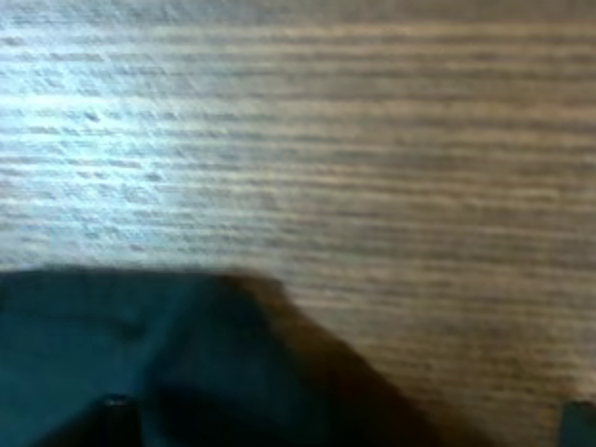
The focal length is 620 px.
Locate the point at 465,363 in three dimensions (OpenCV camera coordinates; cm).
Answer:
(2.8, 2.3, 10.1)

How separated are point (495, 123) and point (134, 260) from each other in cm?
6.9

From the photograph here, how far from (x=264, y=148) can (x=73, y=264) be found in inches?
1.75

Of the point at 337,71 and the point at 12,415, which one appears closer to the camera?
the point at 337,71

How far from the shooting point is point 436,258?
0.332 feet

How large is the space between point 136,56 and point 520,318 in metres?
0.08

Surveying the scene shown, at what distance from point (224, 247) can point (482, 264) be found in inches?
1.77

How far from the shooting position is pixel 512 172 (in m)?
0.10

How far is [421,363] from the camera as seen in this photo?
0.10 meters

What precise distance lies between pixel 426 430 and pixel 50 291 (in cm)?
7.3

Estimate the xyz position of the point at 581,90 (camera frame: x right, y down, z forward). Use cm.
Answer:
(4.4, -2.1, 9.2)

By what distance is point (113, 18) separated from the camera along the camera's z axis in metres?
0.12

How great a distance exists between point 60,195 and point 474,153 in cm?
7.8

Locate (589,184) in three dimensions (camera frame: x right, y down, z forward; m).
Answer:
(0.046, -0.006, 0.093)

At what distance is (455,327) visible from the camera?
0.10 meters

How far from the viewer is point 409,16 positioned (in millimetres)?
99

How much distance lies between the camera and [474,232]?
9.9 cm

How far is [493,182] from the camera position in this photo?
0.319ft

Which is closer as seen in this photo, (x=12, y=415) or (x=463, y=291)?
(x=463, y=291)

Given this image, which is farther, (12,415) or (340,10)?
(12,415)

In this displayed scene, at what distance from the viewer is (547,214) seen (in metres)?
0.10
